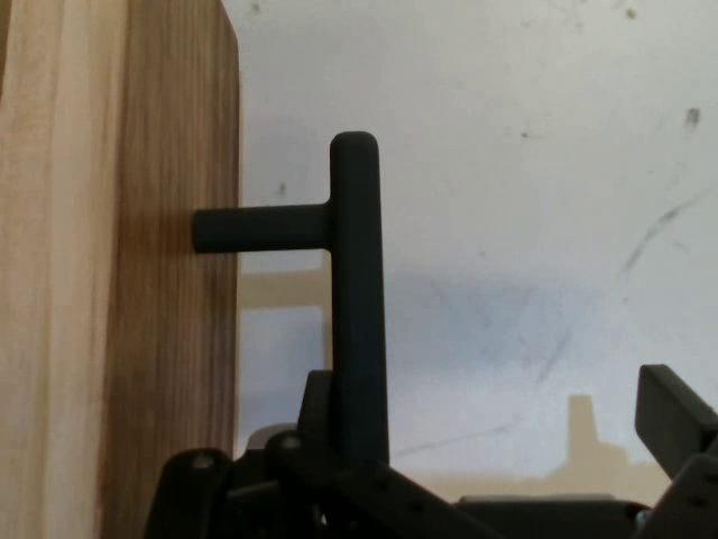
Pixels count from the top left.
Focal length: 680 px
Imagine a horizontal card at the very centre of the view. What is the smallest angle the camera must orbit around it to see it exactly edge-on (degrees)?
About 75 degrees.

